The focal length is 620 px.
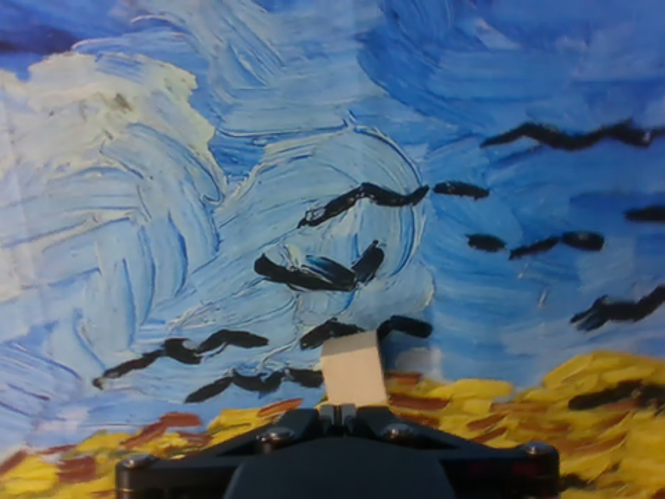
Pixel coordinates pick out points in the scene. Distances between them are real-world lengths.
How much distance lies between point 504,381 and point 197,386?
17.2 cm

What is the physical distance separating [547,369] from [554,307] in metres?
0.035

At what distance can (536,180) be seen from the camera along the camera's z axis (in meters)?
0.327

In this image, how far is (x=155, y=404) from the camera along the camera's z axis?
358 millimetres

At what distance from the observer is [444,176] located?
0.329 m

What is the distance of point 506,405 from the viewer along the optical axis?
0.347m

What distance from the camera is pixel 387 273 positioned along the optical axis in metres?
0.339

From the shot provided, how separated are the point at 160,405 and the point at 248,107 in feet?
0.569

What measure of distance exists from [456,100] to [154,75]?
0.518 feet

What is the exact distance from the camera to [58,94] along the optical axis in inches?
13.17

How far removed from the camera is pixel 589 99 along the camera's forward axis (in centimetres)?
31.8

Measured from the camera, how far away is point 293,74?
32.5 cm

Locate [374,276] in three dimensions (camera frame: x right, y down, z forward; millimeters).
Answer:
(23, 15, 340)

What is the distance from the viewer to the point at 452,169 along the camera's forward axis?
32.8 cm

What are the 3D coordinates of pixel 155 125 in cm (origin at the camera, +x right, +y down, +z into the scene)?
(-9.3, -6.6, 33.4)

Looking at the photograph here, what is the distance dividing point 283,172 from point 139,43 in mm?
99

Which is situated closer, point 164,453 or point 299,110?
point 299,110

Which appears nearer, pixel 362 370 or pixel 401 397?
pixel 362 370

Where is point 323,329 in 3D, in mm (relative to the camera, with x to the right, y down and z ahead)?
(-5, 44, 346)

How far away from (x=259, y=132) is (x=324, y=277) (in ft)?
0.280

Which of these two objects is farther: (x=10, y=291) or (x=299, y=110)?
(x=10, y=291)
